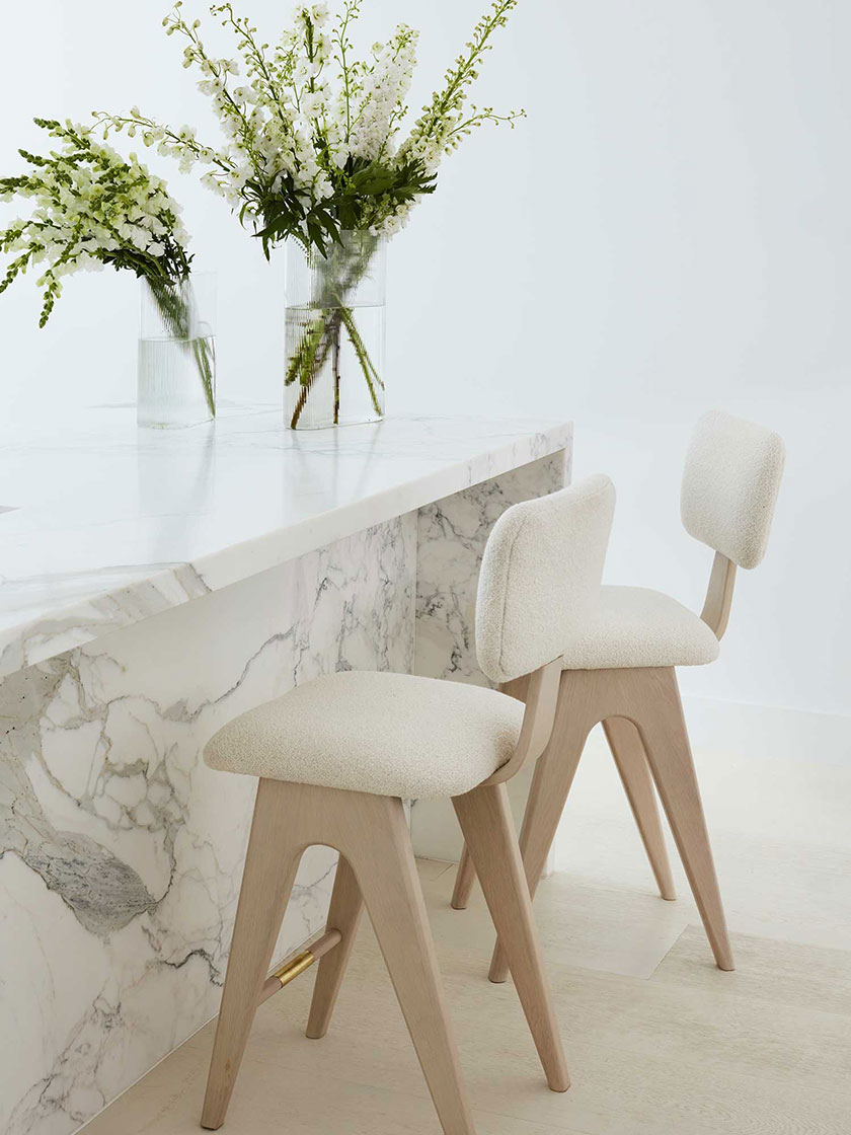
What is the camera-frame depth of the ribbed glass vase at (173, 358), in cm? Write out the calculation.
Edge pixels: (188, 284), (187, 427)
True size across the line of sight ≈ 22.9 cm
Size in pixels = √((188 - 187)² + (427 - 284)²) = 143 px
Focal length ≈ 1350 px
Distance from the camera = focal length × true size / size in pixels = 1350 × 22.9 / 143 = 216.2 cm
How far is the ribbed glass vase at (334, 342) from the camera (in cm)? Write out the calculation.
Edge pixels: (335, 249), (333, 427)
True size across the line of sight ≈ 28.8 cm
Size in pixels = √((335 - 333)² + (427 - 249)²) = 178 px
Distance from the camera = focal length × true size / size in pixels = 1350 × 28.8 / 178 = 218.4 cm
